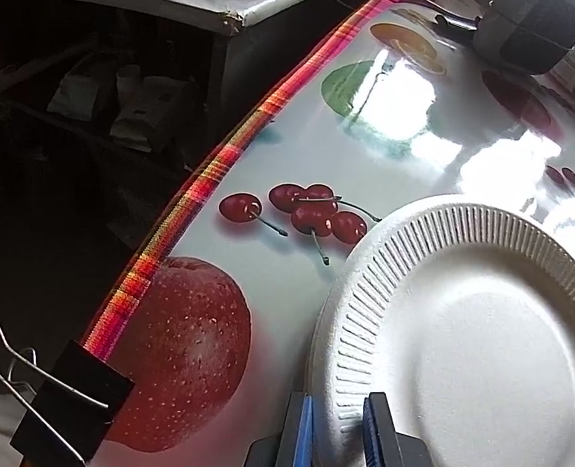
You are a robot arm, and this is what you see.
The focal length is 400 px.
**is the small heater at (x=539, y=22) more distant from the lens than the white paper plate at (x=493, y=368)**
Yes

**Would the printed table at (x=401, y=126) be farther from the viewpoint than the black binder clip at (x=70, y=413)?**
Yes

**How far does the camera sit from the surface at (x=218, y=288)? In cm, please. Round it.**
16 cm

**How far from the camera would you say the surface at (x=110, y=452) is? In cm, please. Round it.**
12 cm

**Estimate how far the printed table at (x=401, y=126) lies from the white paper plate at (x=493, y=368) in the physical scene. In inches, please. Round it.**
6 in

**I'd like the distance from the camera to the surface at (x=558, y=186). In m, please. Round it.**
0.26 m

